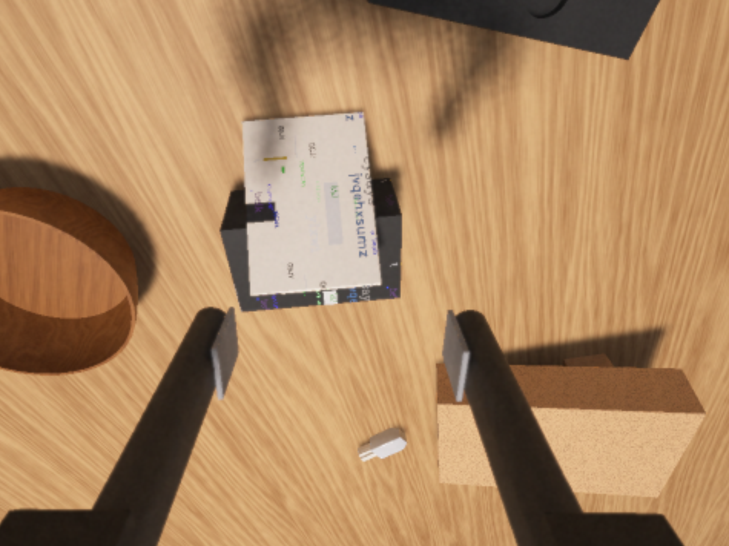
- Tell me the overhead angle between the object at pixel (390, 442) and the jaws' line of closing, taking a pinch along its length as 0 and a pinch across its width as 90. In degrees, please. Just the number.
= 36
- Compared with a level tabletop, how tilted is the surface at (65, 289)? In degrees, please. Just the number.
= 0
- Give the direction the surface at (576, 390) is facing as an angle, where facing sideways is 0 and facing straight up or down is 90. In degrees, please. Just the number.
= 0
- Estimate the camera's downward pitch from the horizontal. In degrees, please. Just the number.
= 50
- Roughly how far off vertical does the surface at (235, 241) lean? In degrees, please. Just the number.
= 90
